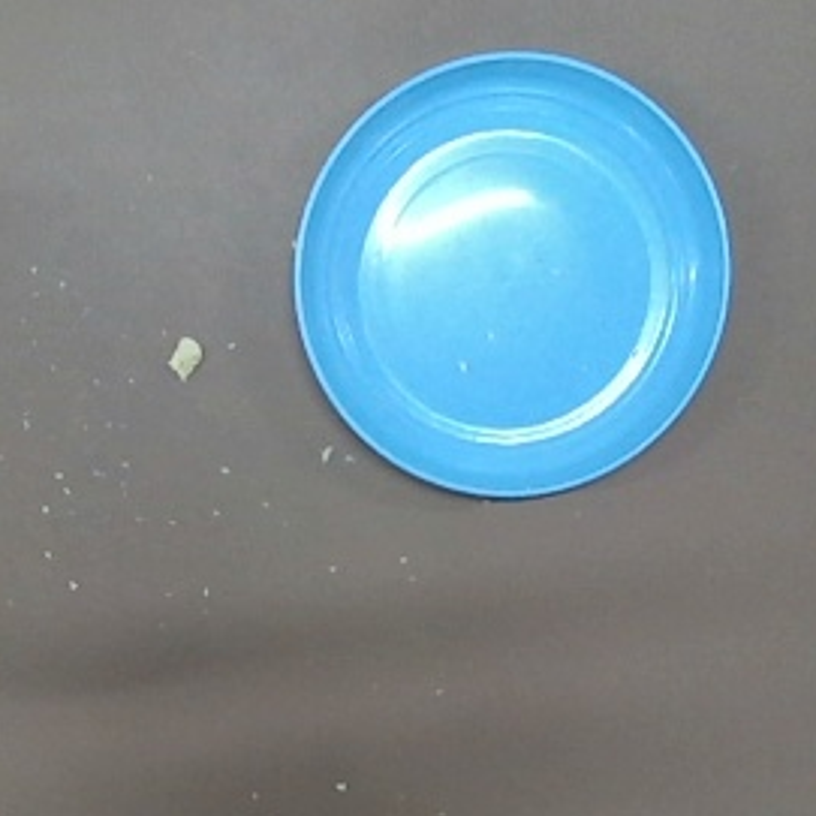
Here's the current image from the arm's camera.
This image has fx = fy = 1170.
How wide does the blue plate @ (513, 248) measure? Give it in mm.
197 mm
From this vantage point, how far off is the blue plate @ (513, 248)? Give it in mm.
539 mm
